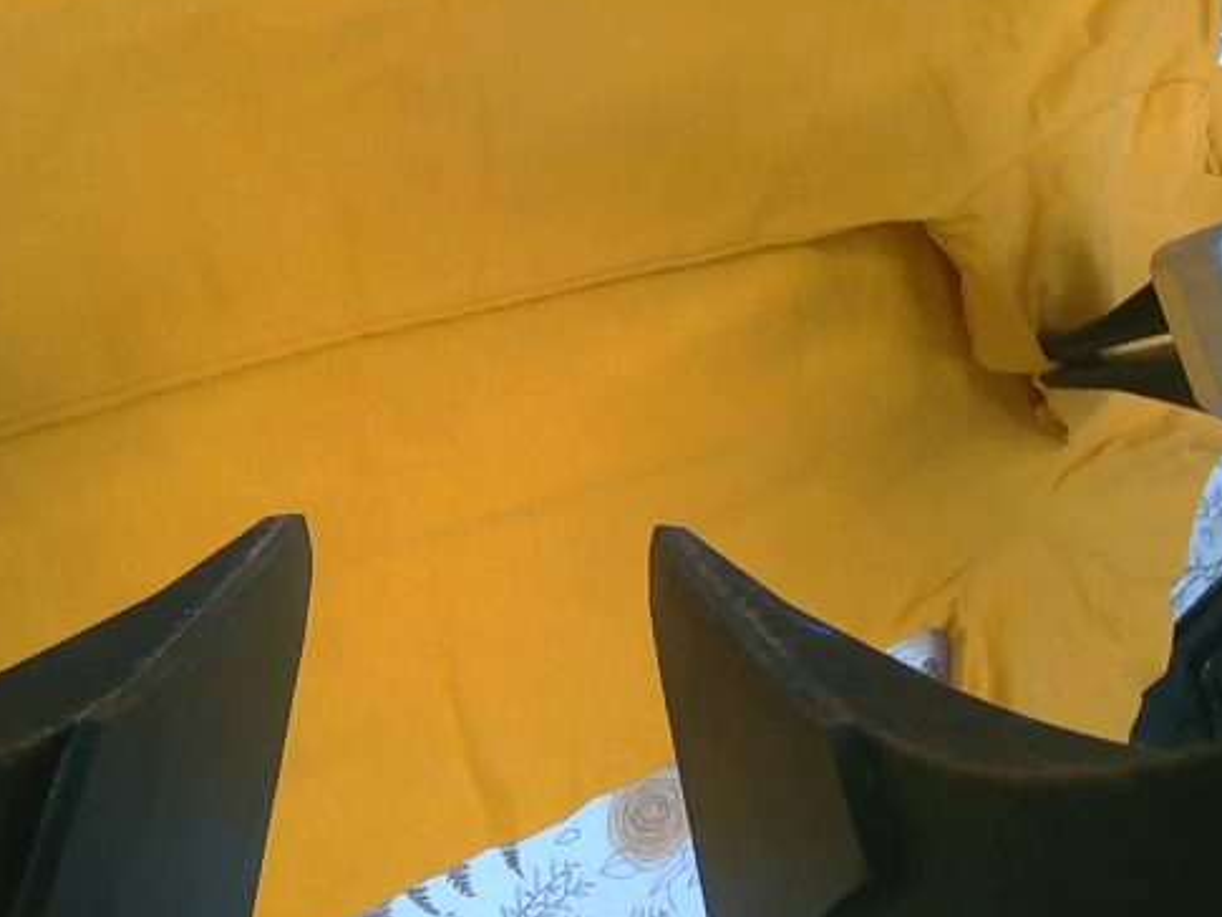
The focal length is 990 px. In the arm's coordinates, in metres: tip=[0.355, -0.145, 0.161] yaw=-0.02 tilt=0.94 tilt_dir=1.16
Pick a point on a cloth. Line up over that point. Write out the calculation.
Cloth: pixel (177, 200)
Where the gripper would land: (250, 473)
Offset right in the image ≈ -0.020 m
Offset up in the image ≈ 0.073 m
Image right, in the arm's axes = (cos(yaw), sin(yaw)) = (cos(-0.02), sin(-0.02)) = (1.000, -0.020)
Image up, in the arm's axes = (-sin(yaw), cos(yaw)) = (0.020, 1.000)
Move = offset right × image right + offset up × image up = -0.020 × (1.000, -0.020) + 0.073 × (0.020, 1.000) = (-0.019, 0.073) m
New position = tip + move = (0.355, -0.145) + (-0.019, 0.073) = (0.336, -0.072) m
Length of the move = √((-0.019)² + 0.073²) = 0.075 m
Lined up before moving (within 0.02 m)? 0.075 ≥ 0.02, so no
